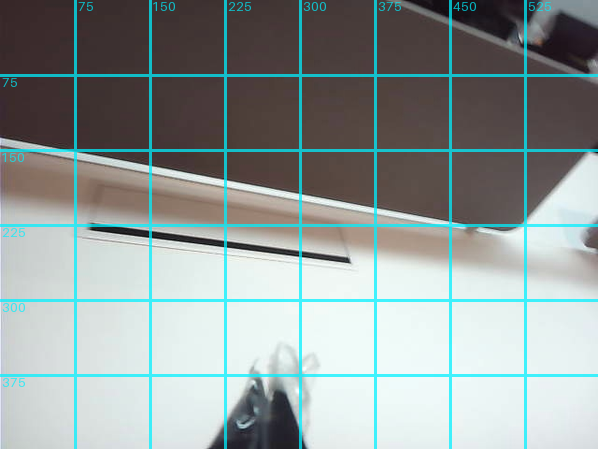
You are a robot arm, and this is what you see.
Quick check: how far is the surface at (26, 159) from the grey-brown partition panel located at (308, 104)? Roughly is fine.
It comes to 401 mm.
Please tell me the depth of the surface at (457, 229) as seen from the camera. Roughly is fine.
Depth: 881 mm.
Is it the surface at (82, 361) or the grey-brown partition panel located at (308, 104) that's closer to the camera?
It's the surface at (82, 361).
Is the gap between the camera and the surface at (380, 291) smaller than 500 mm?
no
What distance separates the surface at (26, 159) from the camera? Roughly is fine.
593 mm.
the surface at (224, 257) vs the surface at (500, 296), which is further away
It would be the surface at (500, 296).
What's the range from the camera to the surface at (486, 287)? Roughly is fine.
Maybe 756 mm.
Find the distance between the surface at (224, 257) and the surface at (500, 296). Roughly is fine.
I get 489 mm.
